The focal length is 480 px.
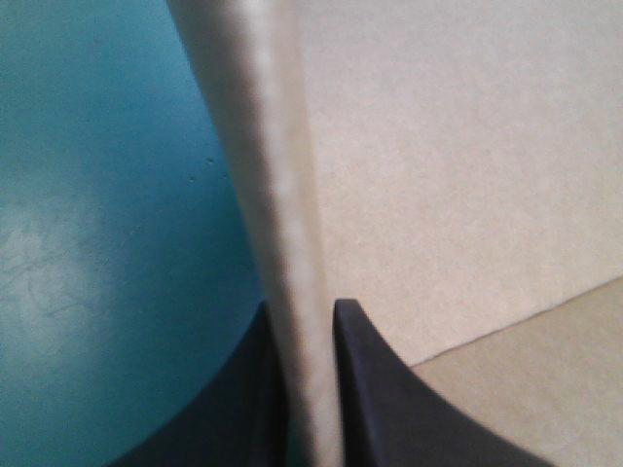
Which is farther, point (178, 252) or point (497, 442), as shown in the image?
point (178, 252)

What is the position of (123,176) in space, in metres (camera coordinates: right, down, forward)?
(-0.094, -0.017, 0.246)

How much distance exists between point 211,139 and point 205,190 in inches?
1.04

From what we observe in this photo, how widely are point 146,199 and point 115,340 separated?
0.075 m

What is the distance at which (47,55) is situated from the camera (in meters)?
0.237

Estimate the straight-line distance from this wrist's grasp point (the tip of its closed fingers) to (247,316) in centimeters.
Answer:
14.6

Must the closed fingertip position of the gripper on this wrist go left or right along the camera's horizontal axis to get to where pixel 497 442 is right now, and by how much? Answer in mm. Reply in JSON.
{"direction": "right", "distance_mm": 23}

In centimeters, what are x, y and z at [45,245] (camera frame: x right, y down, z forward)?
(-13.2, 1.8, 24.4)

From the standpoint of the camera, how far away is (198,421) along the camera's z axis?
0.228 ft

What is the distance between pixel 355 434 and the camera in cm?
8.6

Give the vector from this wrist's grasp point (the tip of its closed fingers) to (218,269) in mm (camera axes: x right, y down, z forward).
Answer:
(-49, 1, 135)

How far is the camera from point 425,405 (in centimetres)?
7.3

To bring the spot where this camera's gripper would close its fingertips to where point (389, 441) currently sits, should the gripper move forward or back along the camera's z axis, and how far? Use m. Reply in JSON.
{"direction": "back", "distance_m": 0.057}

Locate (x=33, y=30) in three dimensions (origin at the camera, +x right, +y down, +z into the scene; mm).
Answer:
(-132, -87, 235)

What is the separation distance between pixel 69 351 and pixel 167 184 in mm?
100

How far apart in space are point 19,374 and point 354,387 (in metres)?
0.231

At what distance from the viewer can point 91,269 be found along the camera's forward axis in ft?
0.812

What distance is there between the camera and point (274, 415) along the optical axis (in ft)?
0.260

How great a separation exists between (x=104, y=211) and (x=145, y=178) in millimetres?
26

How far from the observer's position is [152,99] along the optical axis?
0.803 feet

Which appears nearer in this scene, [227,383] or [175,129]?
[227,383]

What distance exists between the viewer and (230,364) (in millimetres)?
87

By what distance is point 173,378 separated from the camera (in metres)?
0.257

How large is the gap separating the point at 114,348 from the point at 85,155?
10.1cm

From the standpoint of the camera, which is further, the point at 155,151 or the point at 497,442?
the point at 155,151
